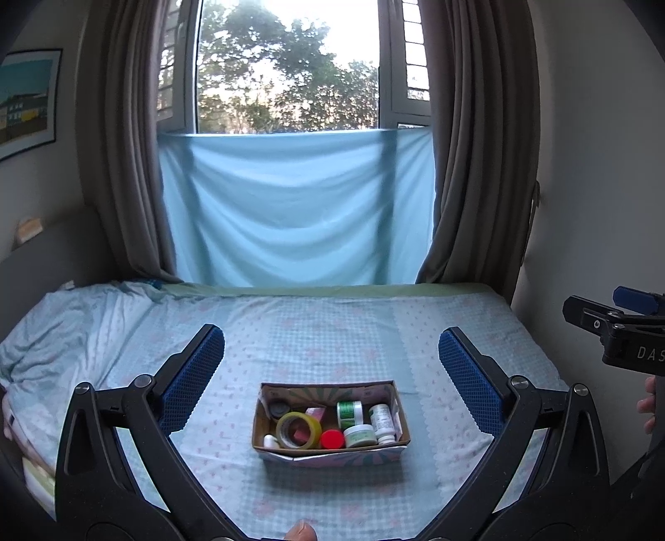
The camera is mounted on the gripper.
Seen from the camera, the spot at column 351, row 265 lies at a depth of 125.1 centimetres.
The distance of the dark round lid at column 277, row 409 from the white bottle at column 382, row 421 is about 24.6 centimetres.
In this image, the pink block at column 316, row 414 is behind the squat white jar at column 360, row 435 by roughly 7.2 centimetres.
